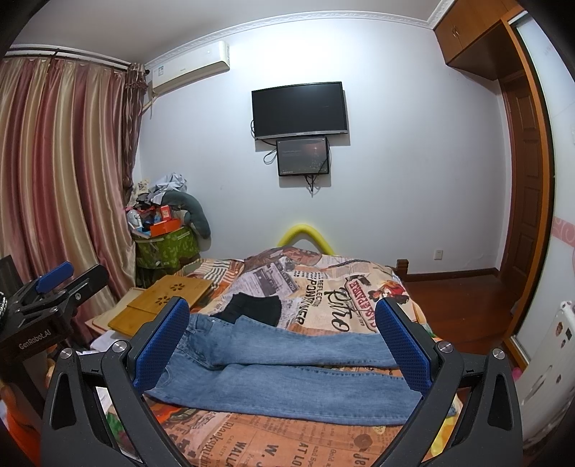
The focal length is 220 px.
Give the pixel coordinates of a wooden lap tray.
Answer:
(166, 296)

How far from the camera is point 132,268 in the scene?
158.8cm

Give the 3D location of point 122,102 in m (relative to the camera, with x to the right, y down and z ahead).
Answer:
(-1.595, -1.365, 1.471)

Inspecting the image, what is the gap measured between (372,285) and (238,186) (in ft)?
4.646

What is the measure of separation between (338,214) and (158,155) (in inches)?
72.30

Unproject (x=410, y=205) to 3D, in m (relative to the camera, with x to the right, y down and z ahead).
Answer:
(1.064, -0.268, 1.589)

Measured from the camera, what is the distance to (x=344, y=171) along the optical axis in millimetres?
1628

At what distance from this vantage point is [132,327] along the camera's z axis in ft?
2.317

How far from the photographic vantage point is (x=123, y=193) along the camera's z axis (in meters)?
1.739

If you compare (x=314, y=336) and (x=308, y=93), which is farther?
(x=308, y=93)

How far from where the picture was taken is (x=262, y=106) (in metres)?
1.533

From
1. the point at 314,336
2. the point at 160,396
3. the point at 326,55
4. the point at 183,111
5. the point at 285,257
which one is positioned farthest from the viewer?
the point at 183,111

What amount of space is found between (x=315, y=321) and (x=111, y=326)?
2.770 feet

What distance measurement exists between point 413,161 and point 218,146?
1.638 meters

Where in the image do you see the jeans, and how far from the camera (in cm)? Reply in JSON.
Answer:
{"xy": [288, 374], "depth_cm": 43.7}

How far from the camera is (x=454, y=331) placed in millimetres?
1098

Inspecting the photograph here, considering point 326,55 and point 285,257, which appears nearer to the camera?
point 285,257

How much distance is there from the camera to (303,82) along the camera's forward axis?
1459 millimetres

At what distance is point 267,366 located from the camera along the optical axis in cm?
46.3

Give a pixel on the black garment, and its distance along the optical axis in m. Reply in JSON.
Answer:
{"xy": [255, 309], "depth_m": 0.794}
